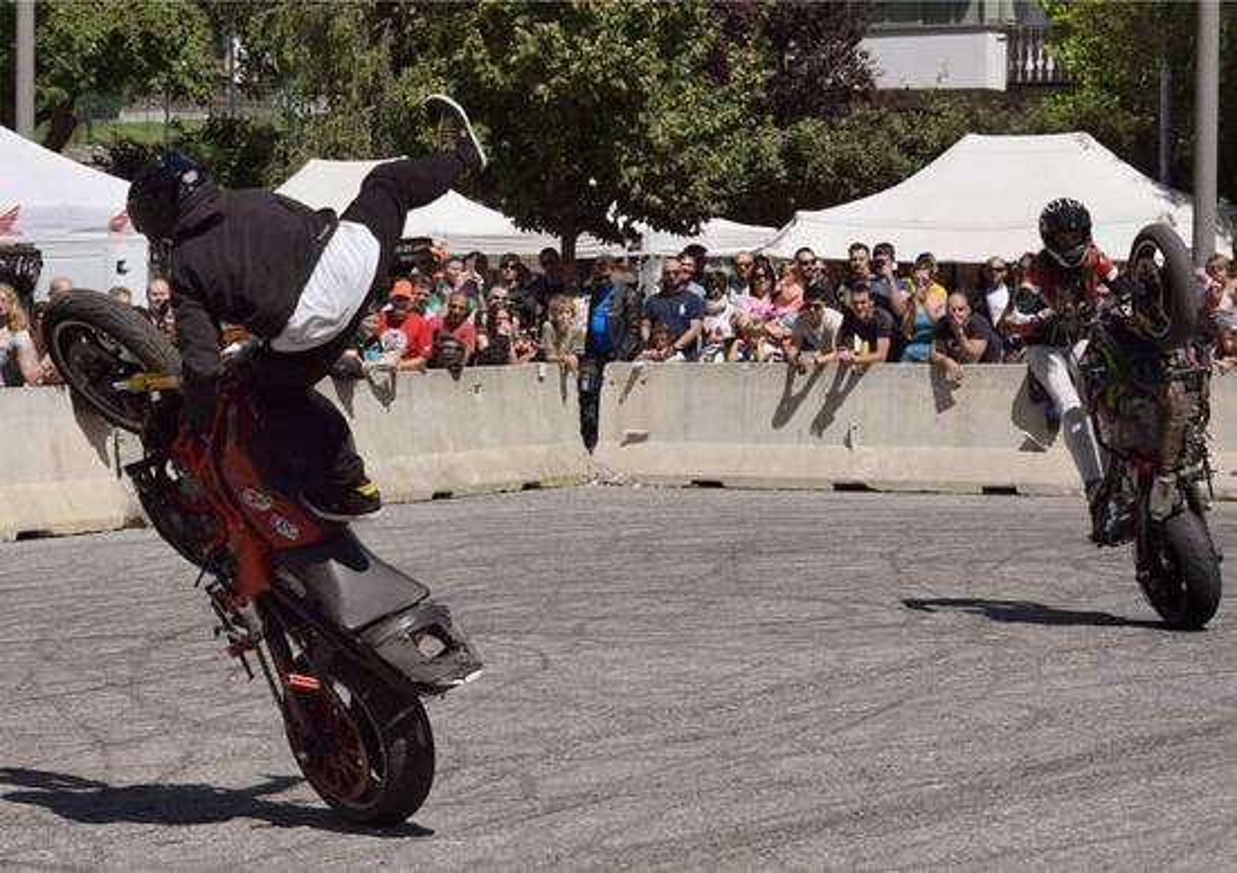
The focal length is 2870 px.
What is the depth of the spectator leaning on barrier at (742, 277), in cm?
2332.8
